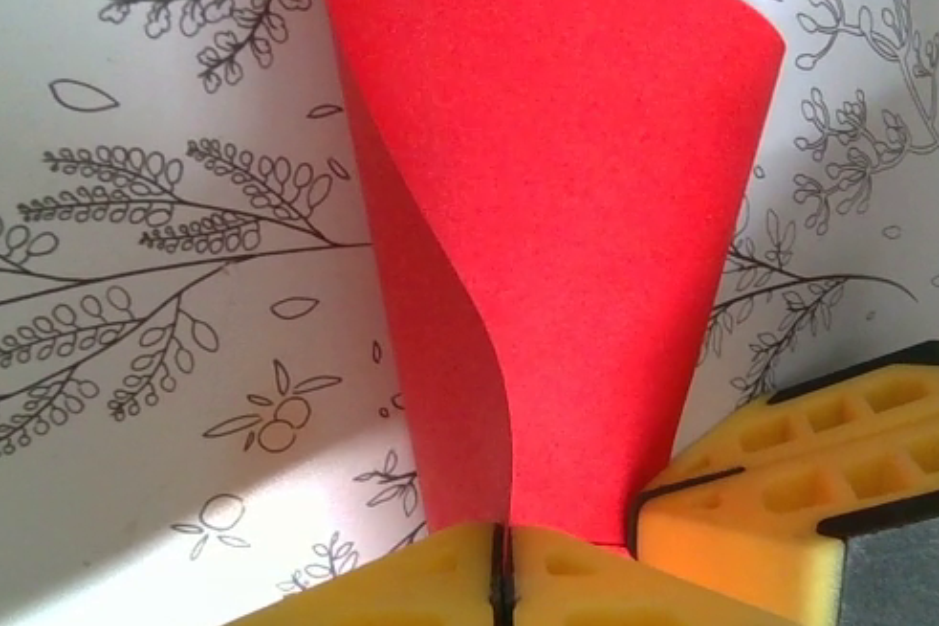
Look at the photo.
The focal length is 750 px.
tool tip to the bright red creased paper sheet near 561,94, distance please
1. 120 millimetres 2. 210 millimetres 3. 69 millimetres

3

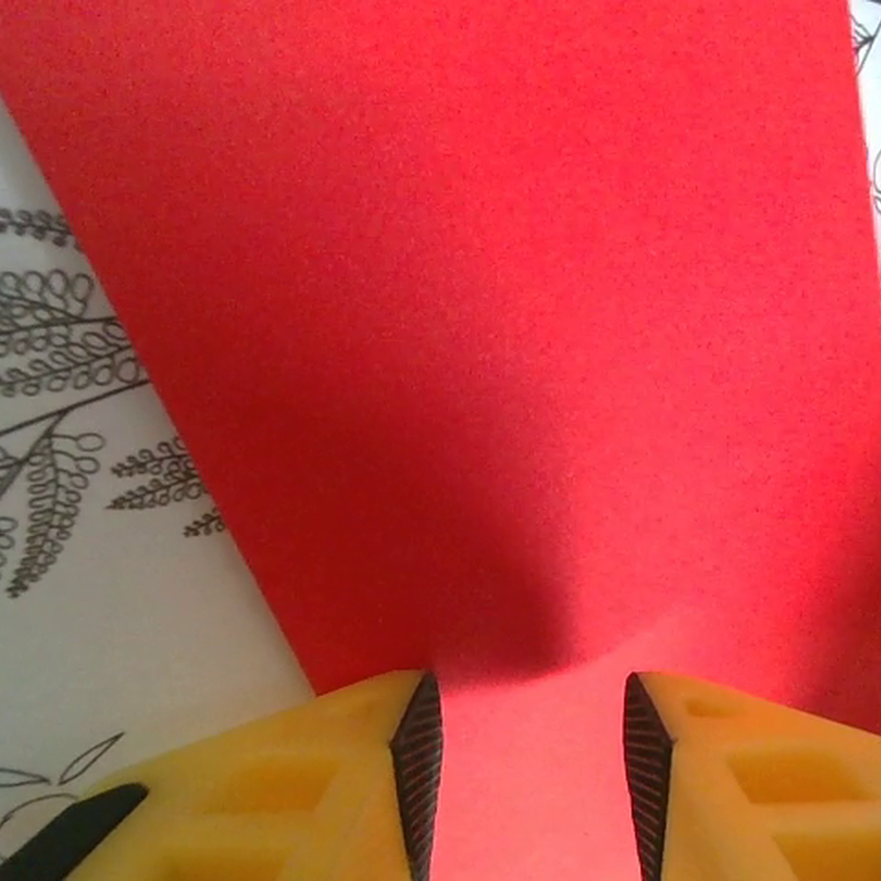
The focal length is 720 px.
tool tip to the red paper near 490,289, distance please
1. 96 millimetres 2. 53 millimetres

2

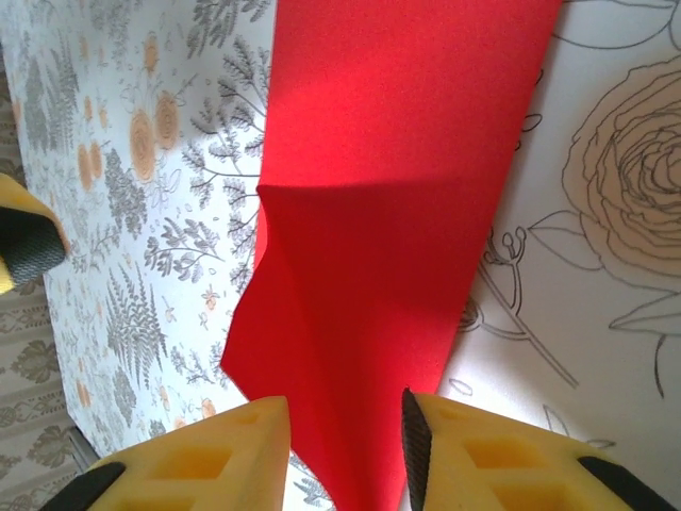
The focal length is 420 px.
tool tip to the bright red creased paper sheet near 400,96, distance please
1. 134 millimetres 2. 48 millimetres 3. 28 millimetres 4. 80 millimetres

4

